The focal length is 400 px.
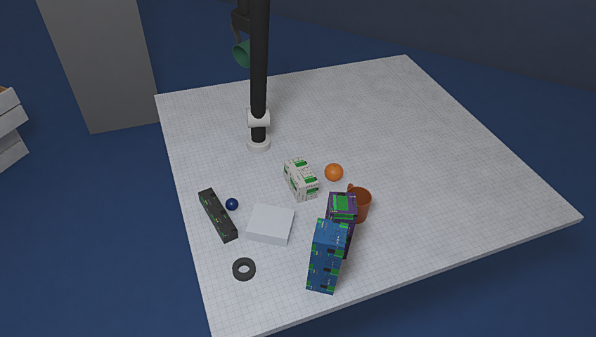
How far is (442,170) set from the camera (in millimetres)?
1382

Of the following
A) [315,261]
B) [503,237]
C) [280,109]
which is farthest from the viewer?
[280,109]

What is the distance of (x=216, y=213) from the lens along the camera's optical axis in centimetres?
114.6

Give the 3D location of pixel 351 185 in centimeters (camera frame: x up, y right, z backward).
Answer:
(-5.2, 16.3, -120.6)

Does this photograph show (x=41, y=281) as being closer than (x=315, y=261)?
No

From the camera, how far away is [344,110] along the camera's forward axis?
1.59 m

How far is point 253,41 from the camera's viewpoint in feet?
3.40

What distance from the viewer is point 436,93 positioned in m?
1.72

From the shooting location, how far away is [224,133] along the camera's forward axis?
145.6cm

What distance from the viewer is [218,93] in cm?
162.9

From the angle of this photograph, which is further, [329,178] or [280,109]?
[280,109]

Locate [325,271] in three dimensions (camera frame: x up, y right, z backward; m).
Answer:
(-0.247, 0.065, -0.956)

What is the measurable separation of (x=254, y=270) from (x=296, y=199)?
286 mm

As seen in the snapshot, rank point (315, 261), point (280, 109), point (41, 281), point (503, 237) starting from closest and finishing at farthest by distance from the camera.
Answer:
point (315, 261) < point (503, 237) < point (280, 109) < point (41, 281)

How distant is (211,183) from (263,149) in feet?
0.72

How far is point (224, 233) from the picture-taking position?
1.10 metres

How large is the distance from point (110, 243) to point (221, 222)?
0.97 metres

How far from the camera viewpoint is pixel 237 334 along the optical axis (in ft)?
3.10

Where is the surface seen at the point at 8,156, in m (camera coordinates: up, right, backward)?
(0.064, -1.515, -2.084)

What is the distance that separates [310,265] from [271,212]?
0.828 feet

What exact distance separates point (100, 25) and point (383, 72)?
1.39 meters

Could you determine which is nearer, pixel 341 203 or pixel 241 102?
pixel 341 203

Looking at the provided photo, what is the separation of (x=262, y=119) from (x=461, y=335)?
3.891 feet
